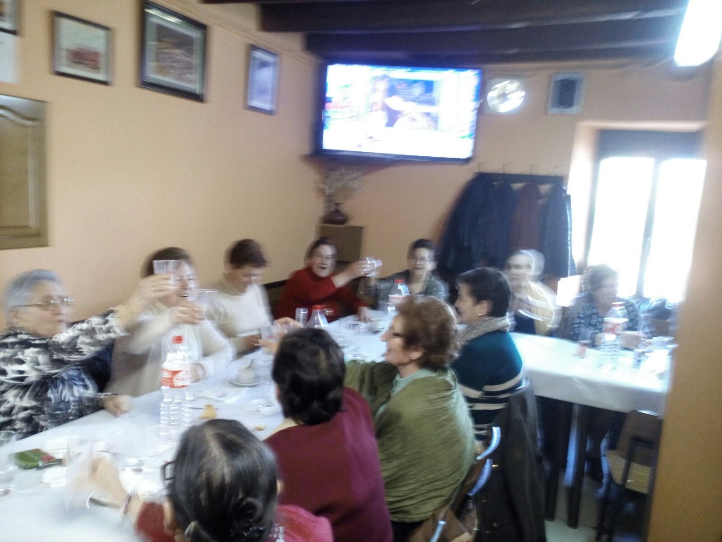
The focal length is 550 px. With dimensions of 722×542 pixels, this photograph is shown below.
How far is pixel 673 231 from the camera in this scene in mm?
4848

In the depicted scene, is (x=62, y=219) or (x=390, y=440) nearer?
(x=390, y=440)

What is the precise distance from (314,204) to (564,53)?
2413 millimetres

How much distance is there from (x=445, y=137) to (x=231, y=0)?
6.47 feet

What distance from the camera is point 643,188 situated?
489 cm

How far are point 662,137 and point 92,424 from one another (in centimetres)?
486

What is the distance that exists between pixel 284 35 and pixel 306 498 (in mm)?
3852

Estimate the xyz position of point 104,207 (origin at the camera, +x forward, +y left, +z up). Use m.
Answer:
(2.93, 1.37, 0.34)

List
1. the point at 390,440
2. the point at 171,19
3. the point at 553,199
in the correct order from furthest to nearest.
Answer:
1. the point at 553,199
2. the point at 171,19
3. the point at 390,440

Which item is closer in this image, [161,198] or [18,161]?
[18,161]

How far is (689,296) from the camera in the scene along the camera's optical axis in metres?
1.70

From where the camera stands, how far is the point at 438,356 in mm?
1822

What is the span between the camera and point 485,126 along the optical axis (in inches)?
187

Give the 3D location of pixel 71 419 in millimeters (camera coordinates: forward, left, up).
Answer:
(1802, 952, -487)

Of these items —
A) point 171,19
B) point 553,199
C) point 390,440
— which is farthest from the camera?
point 553,199

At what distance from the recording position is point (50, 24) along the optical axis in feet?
8.23

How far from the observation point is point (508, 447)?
1.88 m

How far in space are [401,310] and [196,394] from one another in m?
0.83

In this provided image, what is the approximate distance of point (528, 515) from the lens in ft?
6.29

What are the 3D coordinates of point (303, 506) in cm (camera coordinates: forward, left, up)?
(124, 13, -53)

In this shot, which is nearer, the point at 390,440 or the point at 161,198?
the point at 390,440

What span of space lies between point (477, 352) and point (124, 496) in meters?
1.38

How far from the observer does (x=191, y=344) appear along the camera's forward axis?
7.97ft
